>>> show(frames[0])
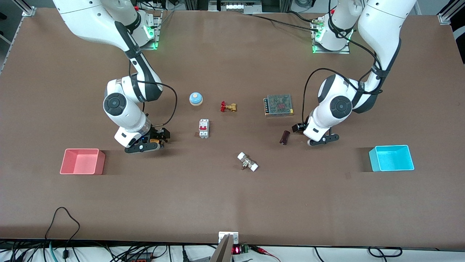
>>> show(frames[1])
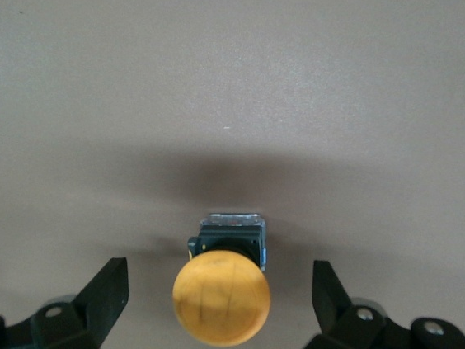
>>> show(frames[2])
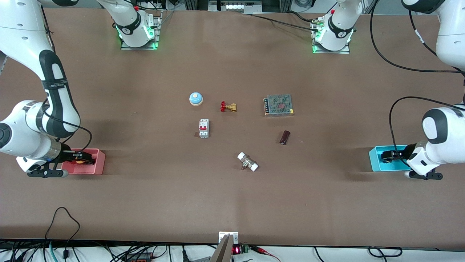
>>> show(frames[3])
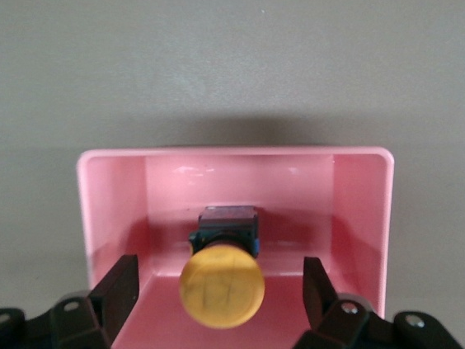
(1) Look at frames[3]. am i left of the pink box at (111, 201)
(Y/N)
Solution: N
